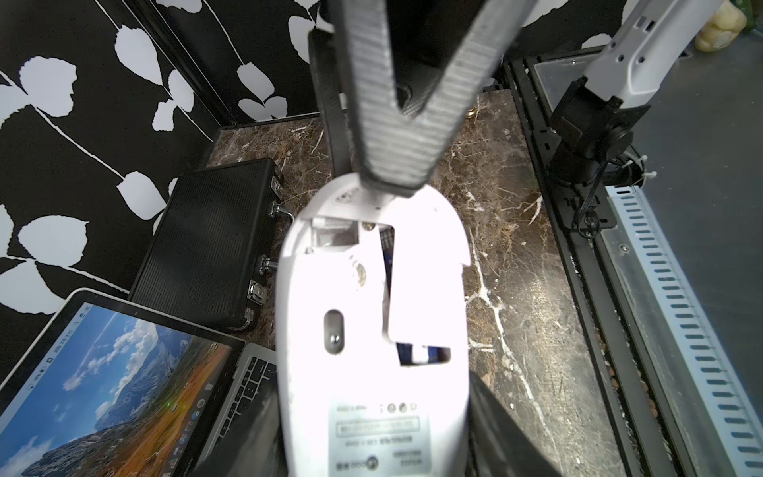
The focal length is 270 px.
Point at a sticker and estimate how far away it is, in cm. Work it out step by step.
Position in the image: (380, 433)
Edge pixels: (328, 439), (429, 437)
Apparent size = sqrt((429 - 328)^2 + (439 - 437)^2) = 101 px
Physical size: about 2.8 cm
Distance from the camera = focal length * physical size / apparent size = 270 * 2.8 / 101 = 7.5 cm
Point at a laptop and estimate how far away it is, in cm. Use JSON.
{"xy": [128, 390], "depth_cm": 29.9}
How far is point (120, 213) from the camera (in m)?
0.49
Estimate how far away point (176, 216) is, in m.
0.49
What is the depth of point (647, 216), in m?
0.39
